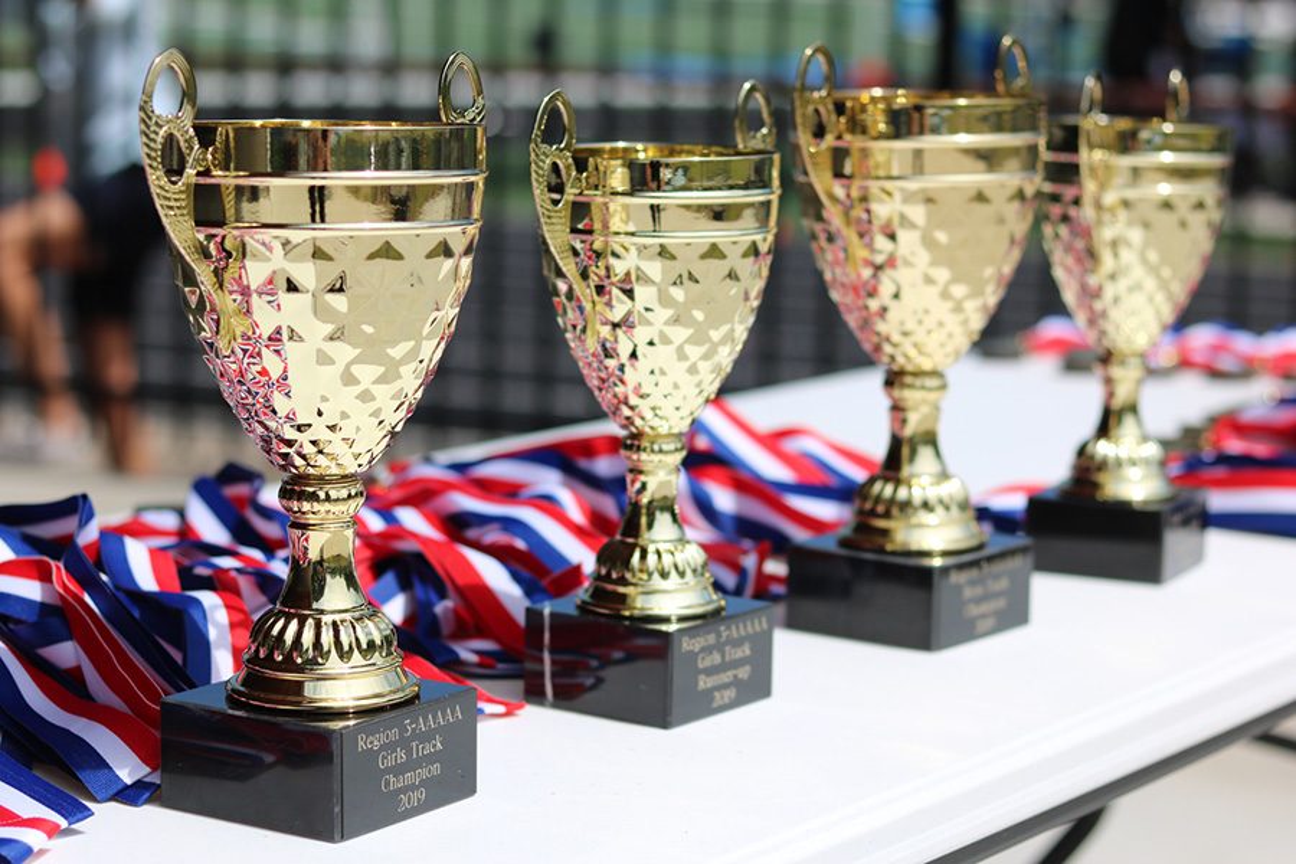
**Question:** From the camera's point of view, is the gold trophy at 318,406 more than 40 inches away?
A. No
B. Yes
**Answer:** B.

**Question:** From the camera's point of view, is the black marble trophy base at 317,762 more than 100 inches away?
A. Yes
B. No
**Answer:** B.

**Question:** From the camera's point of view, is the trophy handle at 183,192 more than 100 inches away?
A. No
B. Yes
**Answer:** A.

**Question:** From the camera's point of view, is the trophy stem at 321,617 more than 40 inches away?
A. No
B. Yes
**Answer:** B.

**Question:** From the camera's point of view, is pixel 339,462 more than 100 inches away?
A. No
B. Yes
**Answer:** A.

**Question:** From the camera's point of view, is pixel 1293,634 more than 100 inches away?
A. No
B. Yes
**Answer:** A.

